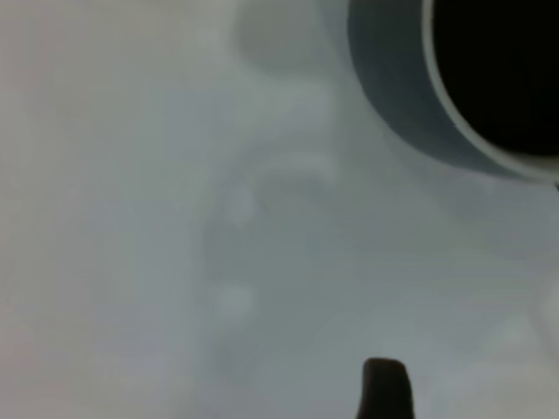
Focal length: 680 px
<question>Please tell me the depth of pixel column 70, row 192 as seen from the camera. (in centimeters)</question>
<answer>Pixel column 70, row 192 sits about 26.5 centimeters away.</answer>
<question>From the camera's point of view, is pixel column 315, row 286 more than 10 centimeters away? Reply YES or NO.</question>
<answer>YES</answer>
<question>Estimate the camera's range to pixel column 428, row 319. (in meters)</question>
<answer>It's roughly 0.288 meters from the lens.</answer>
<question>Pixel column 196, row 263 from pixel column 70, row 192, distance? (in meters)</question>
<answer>Roughly 0.056 meters in a straight line.</answer>
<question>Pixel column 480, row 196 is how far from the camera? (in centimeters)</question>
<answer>Its depth is about 27.9 centimeters.</answer>
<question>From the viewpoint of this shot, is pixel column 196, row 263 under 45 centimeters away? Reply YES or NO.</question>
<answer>YES</answer>
